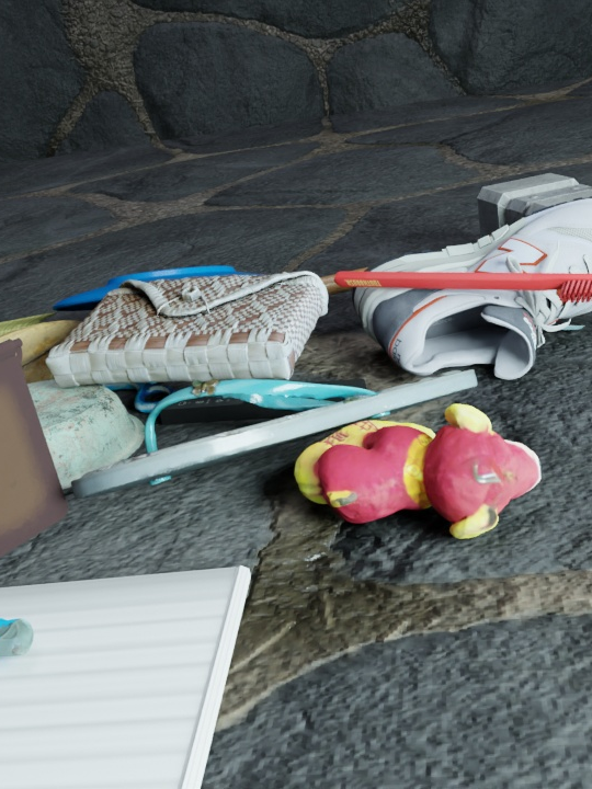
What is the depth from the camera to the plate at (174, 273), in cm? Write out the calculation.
Edge pixels: (53, 307), (229, 265)
True size across the view ~ 17.0 cm
Size in the image = sqrt((229 - 53)**2 + (307 - 265)**2) = 181 px
Focal length ~ 1010 px
Depth = focal length * true size / size in the image = 1010 * 17.0 / 181 = 94.9 cm
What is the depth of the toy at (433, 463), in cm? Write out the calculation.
Edge pixels: (302, 451), (537, 485)
True size across the view ~ 12.8 cm
Size in the image = sqrt((537 - 302)**2 + (485 - 451)**2) = 237 px
Depth = focal length * true size / size in the image = 1010 * 12.8 / 237 = 54.5 cm
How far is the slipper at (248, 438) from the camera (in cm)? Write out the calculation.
Edge pixels: (72, 487), (476, 374)
True size across the view ~ 26.1 cm
Size in the image = sqrt((476 - 72)**2 + (487 - 374)**2) = 420 px
Depth = focal length * true size / size in the image = 1010 * 26.1 / 420 = 62.8 cm
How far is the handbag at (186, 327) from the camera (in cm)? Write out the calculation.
Edge pixels: (69, 333), (316, 324)
True size across the view ~ 18.1 cm
Size in the image = sqrt((316 - 69)**2 + (333 - 324)**2) = 247 px
Depth = focal length * true size / size in the image = 1010 * 18.1 / 247 = 74.0 cm
